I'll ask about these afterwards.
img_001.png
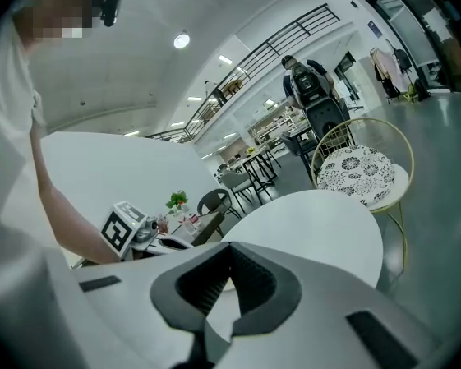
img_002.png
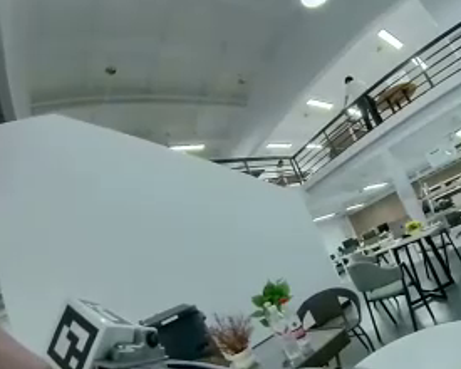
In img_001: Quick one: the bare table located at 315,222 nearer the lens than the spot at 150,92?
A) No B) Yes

B) Yes

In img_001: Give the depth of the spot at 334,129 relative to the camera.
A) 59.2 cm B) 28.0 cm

A) 59.2 cm

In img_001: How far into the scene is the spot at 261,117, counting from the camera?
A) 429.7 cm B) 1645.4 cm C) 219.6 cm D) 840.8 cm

A) 429.7 cm

